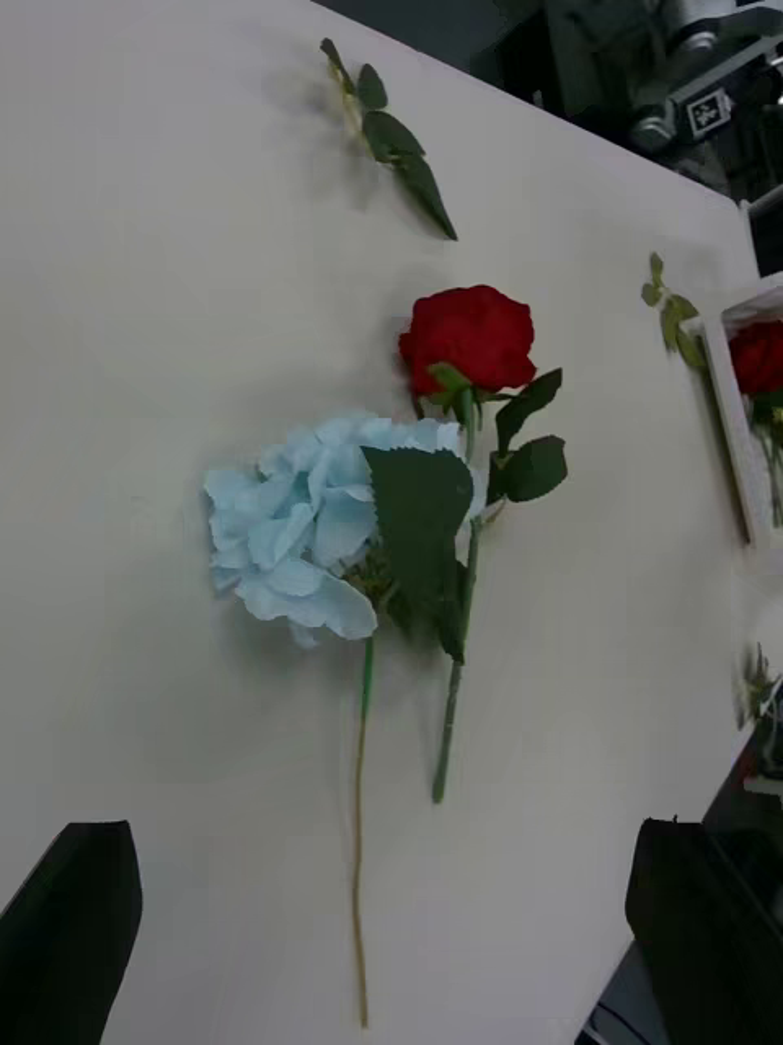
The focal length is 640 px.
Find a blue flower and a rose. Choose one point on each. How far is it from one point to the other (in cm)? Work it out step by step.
Blue flower: at (310, 533), depth ≈ 28.3 cm
Rose: at (472, 342), depth ≈ 37.8 cm
Gap in the image plane ≈ 13.9 cm
Depth gap = 37.8 - 28.3 = 9.5 cm
Distance = √(gap in the image plane² + depth gap²) = √(13.9² + 9.5²) = 16.8 cm
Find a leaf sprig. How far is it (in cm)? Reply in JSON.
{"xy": [389, 133], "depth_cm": 43.2}
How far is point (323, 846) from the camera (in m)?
0.322
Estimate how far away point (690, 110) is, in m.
1.779
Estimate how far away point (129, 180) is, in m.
0.300
